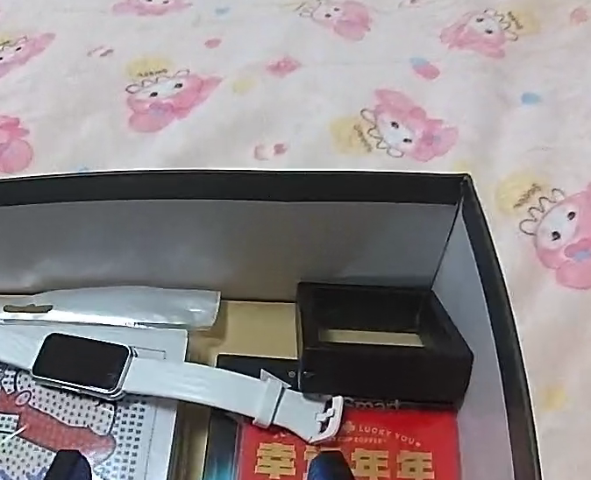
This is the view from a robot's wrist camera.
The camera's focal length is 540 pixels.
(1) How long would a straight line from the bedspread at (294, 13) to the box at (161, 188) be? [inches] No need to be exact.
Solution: 15
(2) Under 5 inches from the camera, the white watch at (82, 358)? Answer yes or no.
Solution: No.
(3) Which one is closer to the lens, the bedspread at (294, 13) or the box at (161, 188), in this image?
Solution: box
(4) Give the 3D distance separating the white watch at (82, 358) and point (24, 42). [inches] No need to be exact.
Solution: 17
